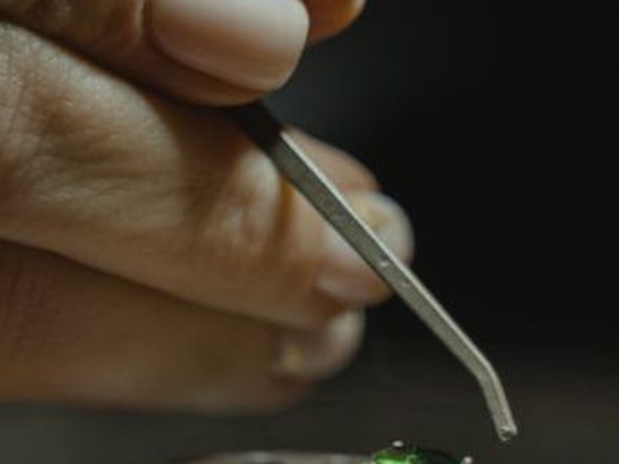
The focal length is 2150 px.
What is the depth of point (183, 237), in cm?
21.6
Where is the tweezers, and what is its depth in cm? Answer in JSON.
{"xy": [377, 256], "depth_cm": 20.8}
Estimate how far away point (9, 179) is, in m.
0.205
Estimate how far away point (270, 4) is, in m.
0.206
